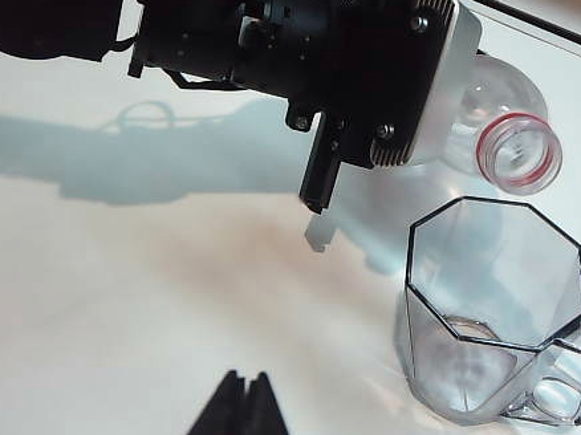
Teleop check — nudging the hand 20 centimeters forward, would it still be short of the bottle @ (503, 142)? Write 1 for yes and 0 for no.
0
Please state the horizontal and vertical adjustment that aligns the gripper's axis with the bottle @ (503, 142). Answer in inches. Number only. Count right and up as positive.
[3.5, -1.8]
